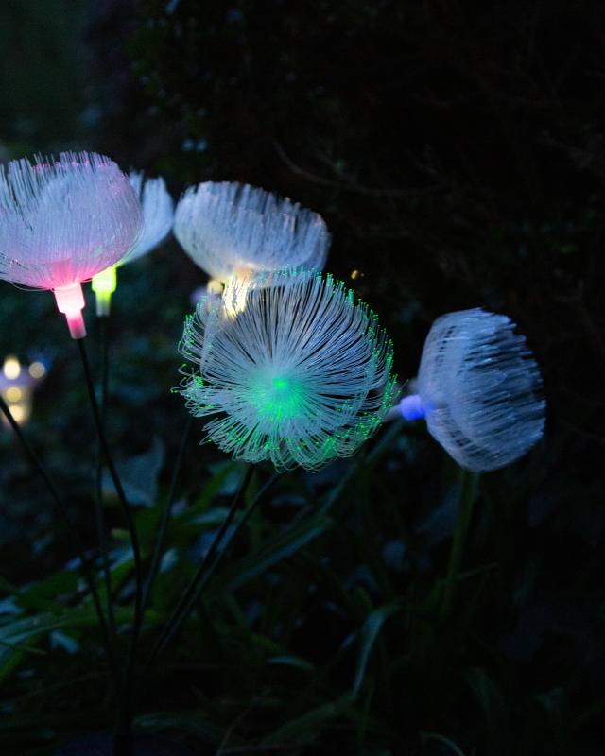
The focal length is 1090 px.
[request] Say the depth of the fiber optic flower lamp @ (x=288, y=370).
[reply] 18.9 inches from the camera.
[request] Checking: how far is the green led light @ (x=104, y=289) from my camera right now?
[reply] Looks like 22.2 inches.
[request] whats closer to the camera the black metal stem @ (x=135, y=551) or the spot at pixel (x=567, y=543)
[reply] The black metal stem @ (x=135, y=551).
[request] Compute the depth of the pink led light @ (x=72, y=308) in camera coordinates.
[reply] Looks like 19.5 inches.
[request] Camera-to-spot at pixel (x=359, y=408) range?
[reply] I'd say 19.0 inches.
